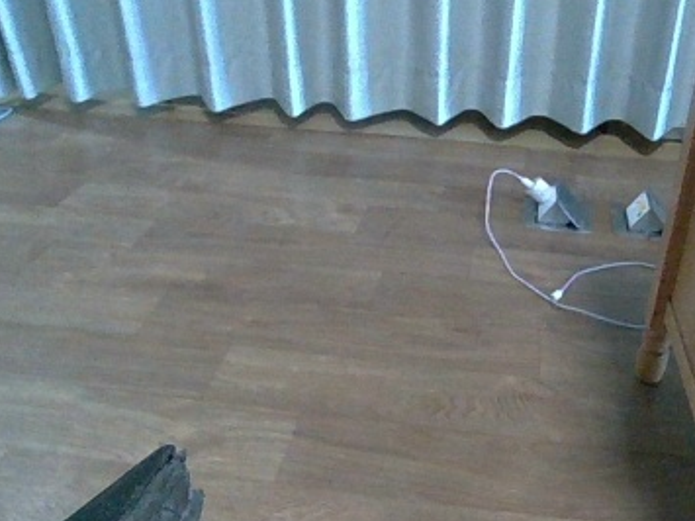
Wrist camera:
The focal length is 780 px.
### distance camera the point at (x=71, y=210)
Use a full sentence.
The camera sees the point at (x=71, y=210) at a depth of 1.5 m.

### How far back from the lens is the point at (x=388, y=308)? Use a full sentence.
The z-distance from the camera to the point at (x=388, y=308) is 1.2 m.

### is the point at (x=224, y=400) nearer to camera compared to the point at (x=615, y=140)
Yes

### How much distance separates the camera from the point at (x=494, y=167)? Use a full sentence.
The distance between the lens and the point at (x=494, y=167) is 1.6 m.

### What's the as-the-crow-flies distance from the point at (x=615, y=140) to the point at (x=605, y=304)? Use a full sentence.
In the real scene, the point at (x=615, y=140) and the point at (x=605, y=304) are separated by 0.7 m, point to point.

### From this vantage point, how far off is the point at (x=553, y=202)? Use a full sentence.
In this image, the depth of the point at (x=553, y=202) is roughly 1.4 m.

